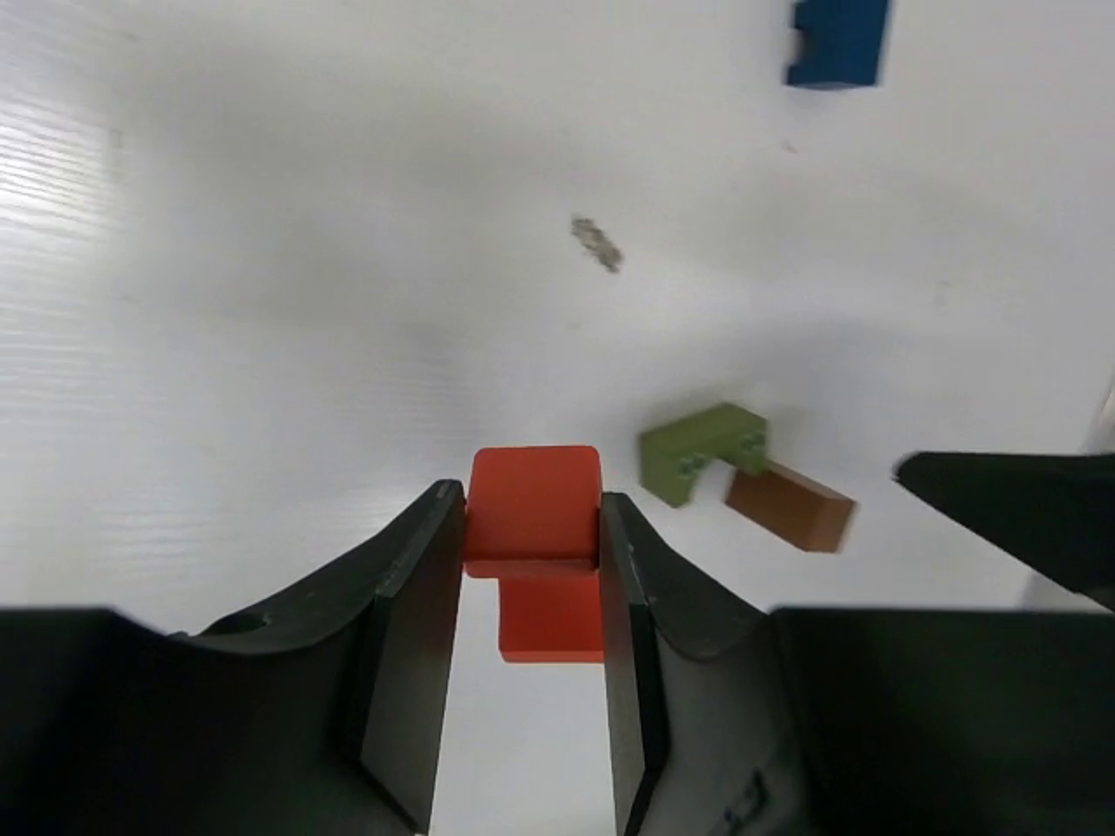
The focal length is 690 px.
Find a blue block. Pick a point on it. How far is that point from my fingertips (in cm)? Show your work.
Where the fingertips would meet: pixel (529, 501), depth ~ 14.9 cm
Blue block: pixel (837, 39), depth ~ 29.1 cm
Ahead = object depth - fingertip depth = 29.1 - 14.9 = 14.2 cm
Right of the fingertips ~ 12.6 cm
Down from the fingertips ~ -18.2 cm
Straight-line distance = sqrt(ahead**2 + right**2 + down**2) = sqrt(14.2**2 + 12.6**2 + (-18.2)**2) = 26.3 cm
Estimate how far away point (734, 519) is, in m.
0.395
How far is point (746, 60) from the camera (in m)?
0.301
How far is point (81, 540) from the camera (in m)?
0.232
